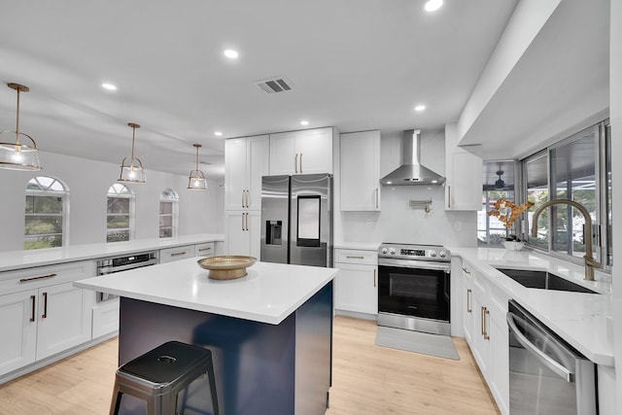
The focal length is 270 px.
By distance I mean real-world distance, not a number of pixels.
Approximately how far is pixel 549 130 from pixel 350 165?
206 centimetres

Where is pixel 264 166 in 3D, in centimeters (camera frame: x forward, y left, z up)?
(372, 65, 57)

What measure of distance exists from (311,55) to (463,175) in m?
2.36

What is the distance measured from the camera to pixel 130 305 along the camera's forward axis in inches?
65.4

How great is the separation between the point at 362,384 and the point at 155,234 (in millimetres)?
6679

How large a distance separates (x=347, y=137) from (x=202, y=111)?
1.87 m

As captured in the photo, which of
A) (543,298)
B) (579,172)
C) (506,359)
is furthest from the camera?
(579,172)

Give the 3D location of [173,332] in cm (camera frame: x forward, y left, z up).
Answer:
(154, 80, -73)

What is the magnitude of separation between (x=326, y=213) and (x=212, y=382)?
2.24 m

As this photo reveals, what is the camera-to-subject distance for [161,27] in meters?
1.64

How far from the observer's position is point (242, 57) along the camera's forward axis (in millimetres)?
1950

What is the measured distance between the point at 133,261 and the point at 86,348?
2.97ft

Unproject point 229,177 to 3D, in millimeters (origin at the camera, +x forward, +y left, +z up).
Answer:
(3916, 1195, 444)

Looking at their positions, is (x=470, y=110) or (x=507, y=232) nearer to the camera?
(x=470, y=110)

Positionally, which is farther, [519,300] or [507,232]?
[507,232]

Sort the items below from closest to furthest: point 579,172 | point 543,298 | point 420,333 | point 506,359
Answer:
point 543,298 → point 506,359 → point 579,172 → point 420,333

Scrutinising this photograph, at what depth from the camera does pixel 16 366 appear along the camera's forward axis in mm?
2137

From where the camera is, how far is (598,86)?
1625mm

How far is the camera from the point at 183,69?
2105mm

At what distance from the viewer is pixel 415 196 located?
3709 millimetres

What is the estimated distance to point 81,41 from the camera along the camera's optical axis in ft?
5.78

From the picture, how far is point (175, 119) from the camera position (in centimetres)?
320

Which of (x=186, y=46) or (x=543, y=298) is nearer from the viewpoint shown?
(x=543, y=298)
